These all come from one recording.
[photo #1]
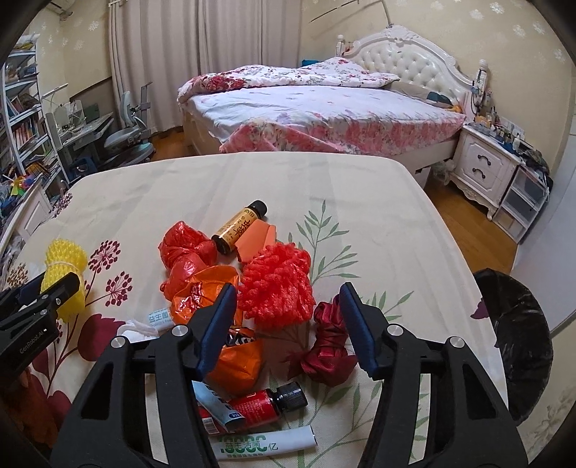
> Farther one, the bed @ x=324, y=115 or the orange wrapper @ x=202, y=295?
The bed
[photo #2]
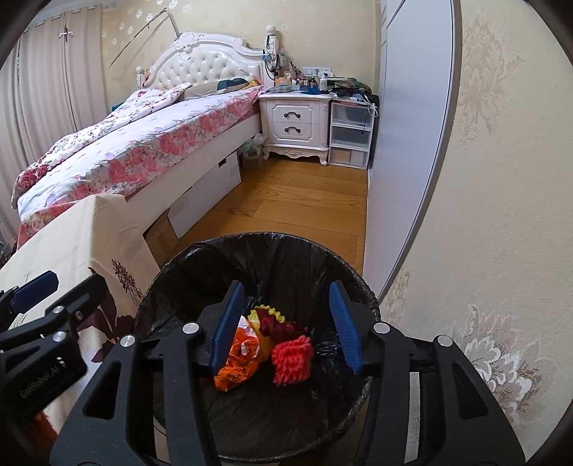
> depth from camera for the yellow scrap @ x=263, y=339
About 22.2 cm
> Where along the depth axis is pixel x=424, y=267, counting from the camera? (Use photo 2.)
About 25.3 cm
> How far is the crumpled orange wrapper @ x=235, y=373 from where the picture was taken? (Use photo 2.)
About 19.2 cm
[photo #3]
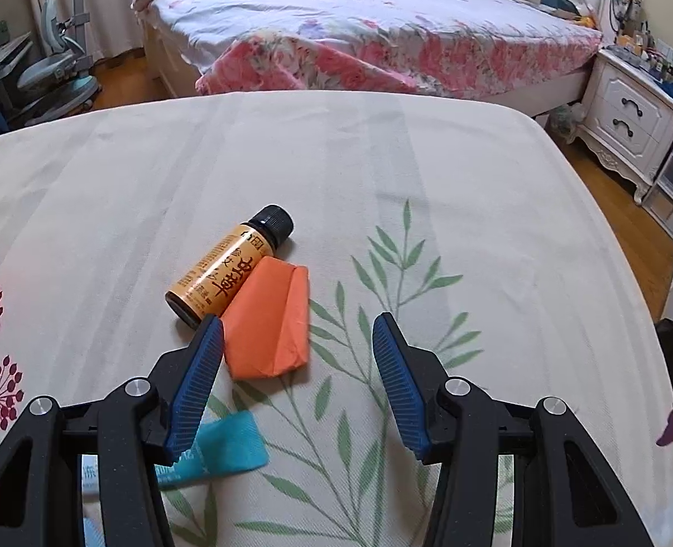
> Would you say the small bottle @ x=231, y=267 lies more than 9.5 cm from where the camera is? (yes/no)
Yes
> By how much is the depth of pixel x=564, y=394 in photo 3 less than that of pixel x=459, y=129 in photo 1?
102.3 cm
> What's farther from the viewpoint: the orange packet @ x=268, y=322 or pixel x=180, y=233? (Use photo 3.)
Pixel x=180, y=233
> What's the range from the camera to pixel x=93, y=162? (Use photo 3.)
About 21.9 cm
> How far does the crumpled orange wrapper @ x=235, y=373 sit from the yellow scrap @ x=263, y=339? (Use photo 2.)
About 5.1 cm
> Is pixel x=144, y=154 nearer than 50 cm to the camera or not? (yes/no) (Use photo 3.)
Yes
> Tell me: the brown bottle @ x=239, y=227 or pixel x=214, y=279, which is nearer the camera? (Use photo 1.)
Pixel x=214, y=279
